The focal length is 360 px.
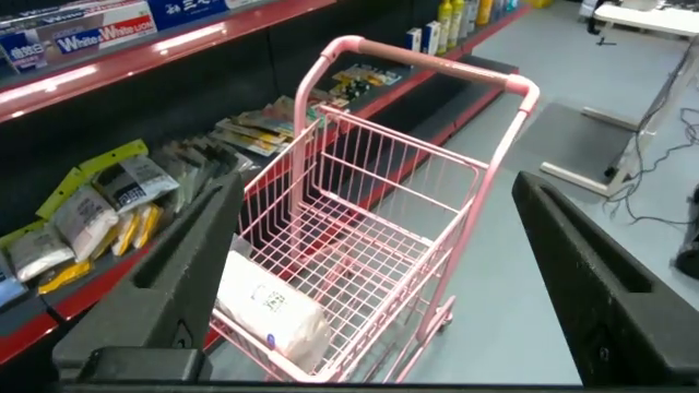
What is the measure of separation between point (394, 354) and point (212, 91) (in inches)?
40.50

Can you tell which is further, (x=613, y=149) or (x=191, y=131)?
(x=613, y=149)

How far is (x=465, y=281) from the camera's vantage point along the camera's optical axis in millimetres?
1359

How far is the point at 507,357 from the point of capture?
115.8 centimetres

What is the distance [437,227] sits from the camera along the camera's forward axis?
5.209 feet

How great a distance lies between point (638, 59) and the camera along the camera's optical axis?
8.805 ft

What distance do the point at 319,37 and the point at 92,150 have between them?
83.6 cm

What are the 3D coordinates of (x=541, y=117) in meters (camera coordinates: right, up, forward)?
(1.185, 0.494, 2.128)

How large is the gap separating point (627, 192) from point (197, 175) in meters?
1.889

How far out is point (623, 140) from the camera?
1973 mm

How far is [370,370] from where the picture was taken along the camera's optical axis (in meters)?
1.128

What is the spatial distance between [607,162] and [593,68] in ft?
3.767

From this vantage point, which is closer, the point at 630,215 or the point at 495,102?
the point at 630,215

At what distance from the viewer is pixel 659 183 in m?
1.725

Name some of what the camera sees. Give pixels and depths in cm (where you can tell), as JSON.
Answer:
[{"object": "white pack", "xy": [268, 311], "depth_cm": 44.9}, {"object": "pink cart", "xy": [438, 69]}]

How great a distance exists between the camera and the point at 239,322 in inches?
18.42

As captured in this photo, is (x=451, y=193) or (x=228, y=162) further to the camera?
(x=451, y=193)

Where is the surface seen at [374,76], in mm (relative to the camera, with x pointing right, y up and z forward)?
(117, 488, 1421)
